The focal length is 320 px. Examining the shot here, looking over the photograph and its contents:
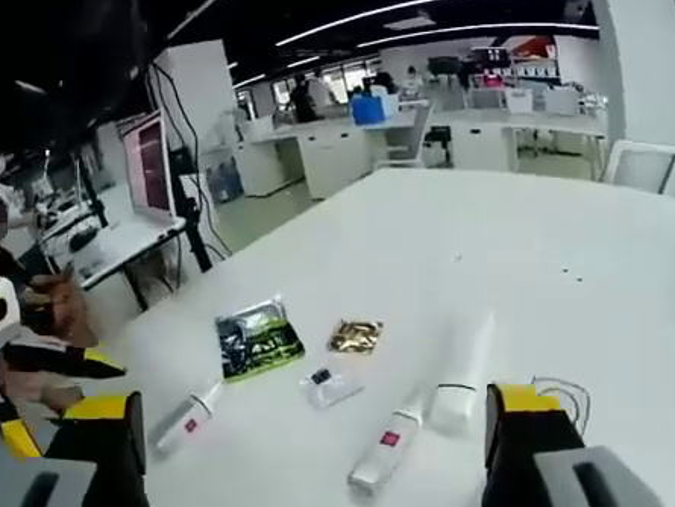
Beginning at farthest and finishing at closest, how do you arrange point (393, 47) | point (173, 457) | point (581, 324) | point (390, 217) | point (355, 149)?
point (393, 47) → point (355, 149) → point (390, 217) → point (581, 324) → point (173, 457)

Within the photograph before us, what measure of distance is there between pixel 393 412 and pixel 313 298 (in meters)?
0.280

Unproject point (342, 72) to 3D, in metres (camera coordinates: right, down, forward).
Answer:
(0.136, -3.376, 5.278)

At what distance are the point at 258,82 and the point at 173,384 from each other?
5.818m

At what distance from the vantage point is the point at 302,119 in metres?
4.424

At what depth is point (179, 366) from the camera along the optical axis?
423mm

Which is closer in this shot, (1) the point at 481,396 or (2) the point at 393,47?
(1) the point at 481,396

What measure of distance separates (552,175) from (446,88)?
237.7 cm

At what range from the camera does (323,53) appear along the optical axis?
5.080m

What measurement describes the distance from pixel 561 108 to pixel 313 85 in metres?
3.563

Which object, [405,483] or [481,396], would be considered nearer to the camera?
[405,483]

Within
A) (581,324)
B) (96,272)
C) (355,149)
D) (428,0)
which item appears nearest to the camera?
(581,324)

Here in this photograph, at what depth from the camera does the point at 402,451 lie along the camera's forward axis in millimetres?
251

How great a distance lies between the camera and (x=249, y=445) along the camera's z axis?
11.61 inches

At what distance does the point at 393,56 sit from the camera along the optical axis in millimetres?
5119

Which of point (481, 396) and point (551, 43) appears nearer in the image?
point (481, 396)

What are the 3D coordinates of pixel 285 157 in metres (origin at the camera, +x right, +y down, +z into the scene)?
(-0.647, -1.231, 3.908)

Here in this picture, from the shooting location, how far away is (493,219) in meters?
0.664

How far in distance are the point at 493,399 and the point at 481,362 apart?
273 mm

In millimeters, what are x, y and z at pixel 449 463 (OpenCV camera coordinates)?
(110, 198, 241)

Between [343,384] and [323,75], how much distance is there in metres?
5.986

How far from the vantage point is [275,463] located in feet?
0.892

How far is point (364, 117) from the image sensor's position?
2869mm
